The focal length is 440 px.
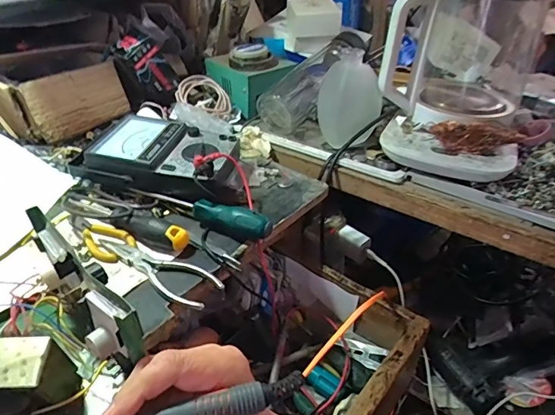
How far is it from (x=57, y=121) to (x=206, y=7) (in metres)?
0.346

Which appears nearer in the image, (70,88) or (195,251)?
(195,251)

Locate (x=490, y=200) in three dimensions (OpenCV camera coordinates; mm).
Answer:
(249, -8, 520)

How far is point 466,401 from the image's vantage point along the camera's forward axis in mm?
711

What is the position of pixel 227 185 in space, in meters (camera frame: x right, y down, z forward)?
(-0.065, -0.029, 0.575)

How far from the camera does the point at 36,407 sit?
1.021 ft

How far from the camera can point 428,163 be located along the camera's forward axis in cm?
54.4

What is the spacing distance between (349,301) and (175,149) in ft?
0.951

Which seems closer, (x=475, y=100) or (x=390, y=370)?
(x=390, y=370)

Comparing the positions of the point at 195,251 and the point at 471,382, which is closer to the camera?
the point at 195,251

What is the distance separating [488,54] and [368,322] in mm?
485

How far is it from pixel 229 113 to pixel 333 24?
0.265m

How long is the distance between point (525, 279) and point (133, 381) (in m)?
0.716

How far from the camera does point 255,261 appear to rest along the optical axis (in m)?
0.609

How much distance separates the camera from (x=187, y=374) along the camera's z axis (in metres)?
0.279

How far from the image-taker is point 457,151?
21.70 inches

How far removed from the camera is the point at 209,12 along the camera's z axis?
798 millimetres

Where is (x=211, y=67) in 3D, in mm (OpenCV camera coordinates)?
(-111, -234, 742)

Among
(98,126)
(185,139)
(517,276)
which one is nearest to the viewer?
(185,139)

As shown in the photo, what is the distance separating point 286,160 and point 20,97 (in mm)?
367

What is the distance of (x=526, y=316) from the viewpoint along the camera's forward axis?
2.402ft

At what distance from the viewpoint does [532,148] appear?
574mm

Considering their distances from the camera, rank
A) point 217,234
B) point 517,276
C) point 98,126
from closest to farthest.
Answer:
point 217,234, point 98,126, point 517,276
